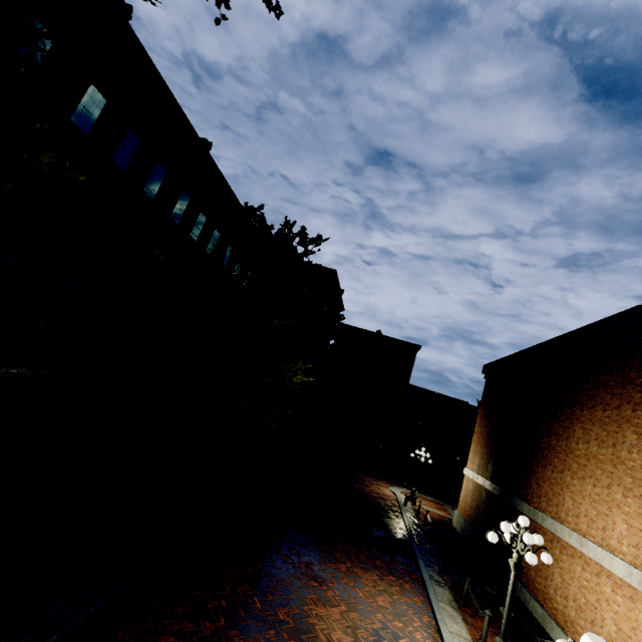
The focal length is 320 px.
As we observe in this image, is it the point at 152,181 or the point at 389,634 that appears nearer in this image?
the point at 389,634

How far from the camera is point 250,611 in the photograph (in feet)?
24.2

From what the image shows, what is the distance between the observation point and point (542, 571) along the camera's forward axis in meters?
10.9

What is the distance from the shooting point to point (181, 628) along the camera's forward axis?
6309 millimetres

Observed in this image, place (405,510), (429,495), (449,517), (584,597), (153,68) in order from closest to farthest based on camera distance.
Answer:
(584,597)
(153,68)
(405,510)
(449,517)
(429,495)

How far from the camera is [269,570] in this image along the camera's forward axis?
9.16 m

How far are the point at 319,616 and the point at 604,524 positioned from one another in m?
8.16

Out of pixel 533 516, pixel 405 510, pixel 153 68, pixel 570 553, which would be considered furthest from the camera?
pixel 405 510

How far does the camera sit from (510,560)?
8.07 m

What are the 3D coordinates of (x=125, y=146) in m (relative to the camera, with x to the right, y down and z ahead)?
(-6.90, -6.15, 11.35)

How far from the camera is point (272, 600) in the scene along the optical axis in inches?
314

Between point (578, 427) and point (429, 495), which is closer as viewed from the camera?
point (578, 427)

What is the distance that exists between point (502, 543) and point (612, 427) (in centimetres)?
781

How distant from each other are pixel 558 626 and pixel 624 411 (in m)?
6.59

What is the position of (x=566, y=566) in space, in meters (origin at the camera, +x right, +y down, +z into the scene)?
(7.56, 7.56, 9.89)

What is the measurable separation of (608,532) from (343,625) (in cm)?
751

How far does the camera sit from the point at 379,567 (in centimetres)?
1157

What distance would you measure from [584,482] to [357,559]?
7.97 m

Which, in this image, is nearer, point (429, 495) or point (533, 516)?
point (533, 516)

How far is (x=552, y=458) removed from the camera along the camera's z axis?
12133 millimetres

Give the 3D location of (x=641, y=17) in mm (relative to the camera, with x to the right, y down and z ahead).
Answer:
(77629, -73498, 77750)

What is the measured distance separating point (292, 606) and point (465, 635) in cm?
514

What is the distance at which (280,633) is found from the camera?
702 centimetres
